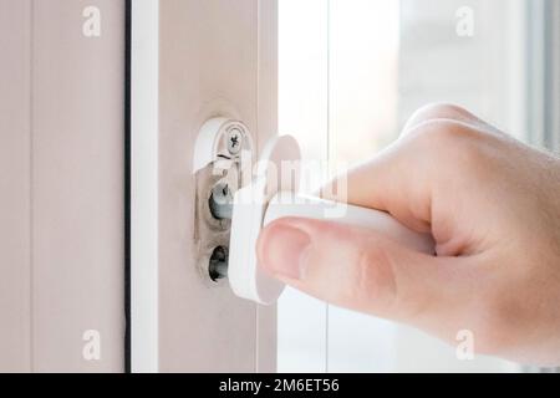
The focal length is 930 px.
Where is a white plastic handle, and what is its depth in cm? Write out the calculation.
Pixel: (346, 218)
Opposite edges: (271, 200), (432, 239)
Size in the image = √((432 − 271)² + (239 − 200)²) = 166 px
Physical size ≈ 5.6 cm
Depth = focal length × physical size ÷ size in the image = 930 × 5.6 ÷ 166 = 31.4 cm
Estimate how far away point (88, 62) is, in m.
0.298
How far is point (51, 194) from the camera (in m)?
0.288
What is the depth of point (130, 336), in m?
0.313
